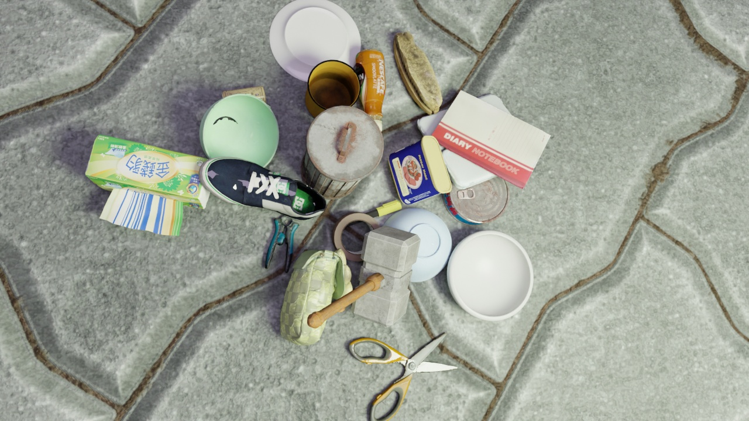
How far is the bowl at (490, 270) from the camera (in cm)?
107.2
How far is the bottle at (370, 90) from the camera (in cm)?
108.8
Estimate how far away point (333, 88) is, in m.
1.007
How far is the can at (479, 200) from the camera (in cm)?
110.7
